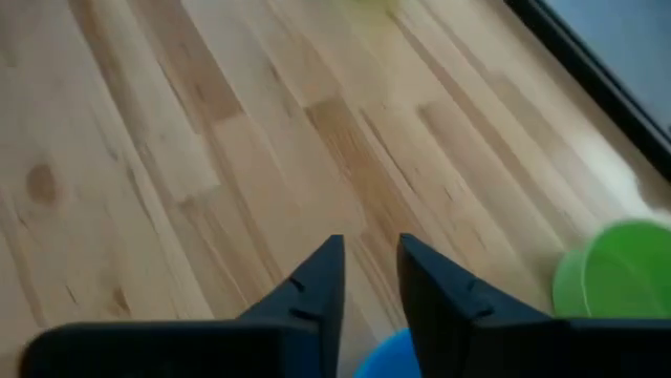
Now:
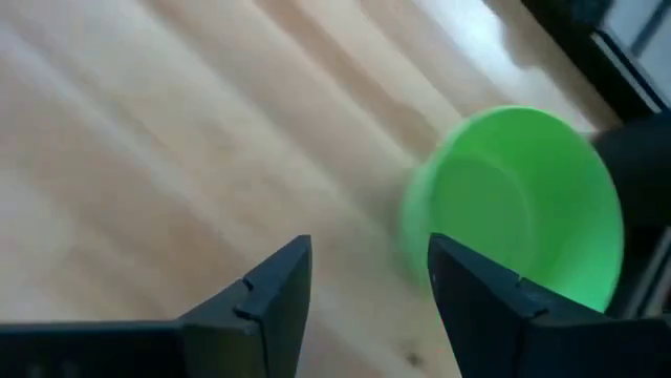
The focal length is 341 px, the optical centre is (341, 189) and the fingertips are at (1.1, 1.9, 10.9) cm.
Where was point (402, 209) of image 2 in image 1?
[555, 276]
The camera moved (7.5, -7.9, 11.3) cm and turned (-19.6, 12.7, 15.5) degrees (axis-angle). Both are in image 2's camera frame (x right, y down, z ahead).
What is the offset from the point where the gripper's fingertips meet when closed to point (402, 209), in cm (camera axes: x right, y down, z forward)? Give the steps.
Same point in image 1: (555, 276)
Lens distortion: small
Corrected for the turn = (555, 276) rotated by (19.6, -12.7, -15.5) degrees = (460, 111)
Shift in y = 111 - 209 = -98 px
Pixels from centre = 111 - 189 = -78 px
Depth = (focal length * move down - pixels from centre * move ahead) / shift = (341 * (-7.9) - (-78) * 11.3) / (-98) = (-2693.9 - (-881.4)) / (-98) = -1812.5 / (-98) = 18.5 cm
Right of the camera = (x - centre x) * depth / focal length = (402 - 341) * 18.5 / 341 = 3.3 cm
Down from the camera = (y - centre y) * depth / focal length = (209 - 189) * 18.5 / 341 = 1.1 cm
From the fingertips = (right, down, depth) - fingertips = (3.3, 1.1, 18.5) - (1.1, 1.9, 10.9) = (2.2, -0.8, 7.6) cm
If I closed now, would that point be between the fingertips? no
